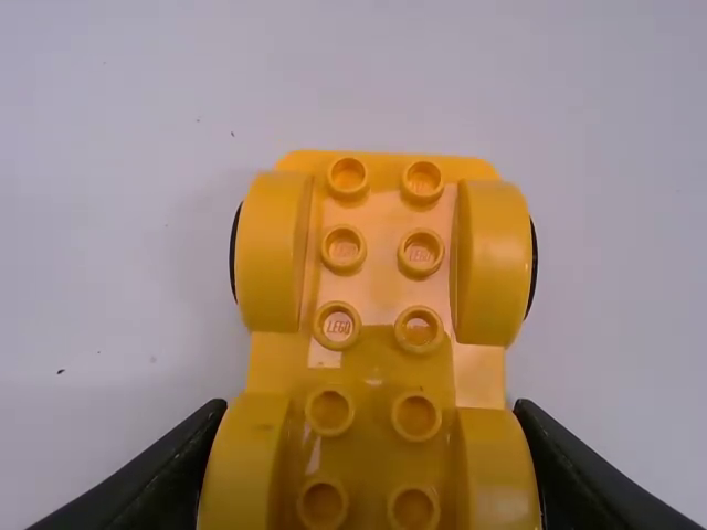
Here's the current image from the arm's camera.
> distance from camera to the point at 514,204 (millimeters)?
Roughly 82 mm from the viewpoint.
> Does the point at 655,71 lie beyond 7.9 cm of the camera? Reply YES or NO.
YES
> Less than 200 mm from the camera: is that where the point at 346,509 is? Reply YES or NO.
YES
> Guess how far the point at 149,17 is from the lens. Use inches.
Estimated at 5.2 in.
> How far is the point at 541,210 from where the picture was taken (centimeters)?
The point at 541,210 sits about 11.3 cm away.
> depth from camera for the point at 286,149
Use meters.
Somewhere near 0.119 m.
